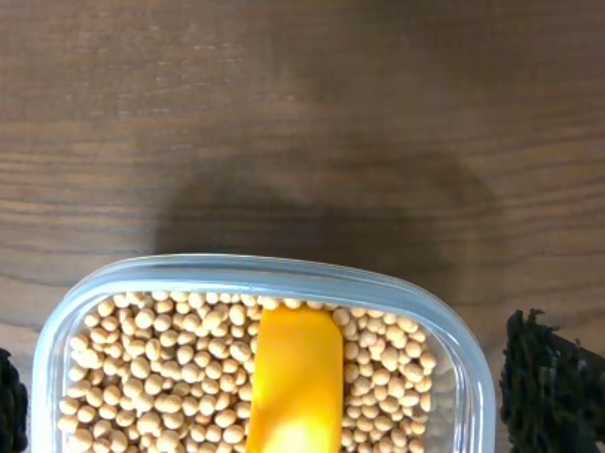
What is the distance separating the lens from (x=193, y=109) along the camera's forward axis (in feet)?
0.736

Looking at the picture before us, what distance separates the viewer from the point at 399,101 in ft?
0.738

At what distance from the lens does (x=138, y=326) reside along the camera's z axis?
172 mm

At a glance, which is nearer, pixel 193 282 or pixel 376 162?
pixel 193 282

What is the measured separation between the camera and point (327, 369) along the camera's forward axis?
17.4 centimetres

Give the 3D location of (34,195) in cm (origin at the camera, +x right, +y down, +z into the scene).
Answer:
(-13.5, -1.6, 22.9)

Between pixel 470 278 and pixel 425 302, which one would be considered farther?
pixel 470 278

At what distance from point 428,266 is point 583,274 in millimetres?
68

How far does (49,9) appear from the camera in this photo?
0.219m

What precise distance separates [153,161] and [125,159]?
1.4 cm

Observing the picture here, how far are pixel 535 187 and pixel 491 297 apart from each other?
0.177 feet

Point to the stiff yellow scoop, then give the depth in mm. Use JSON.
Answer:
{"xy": [296, 391], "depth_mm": 167}

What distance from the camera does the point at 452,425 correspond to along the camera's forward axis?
182 millimetres

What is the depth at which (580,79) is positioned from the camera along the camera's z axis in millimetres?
224

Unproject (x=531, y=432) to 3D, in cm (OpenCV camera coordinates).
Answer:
(3.8, 3.4, 8.6)

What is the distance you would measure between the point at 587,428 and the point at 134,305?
14.2 centimetres

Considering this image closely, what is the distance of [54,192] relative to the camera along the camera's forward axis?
9.00 inches

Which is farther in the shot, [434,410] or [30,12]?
[30,12]
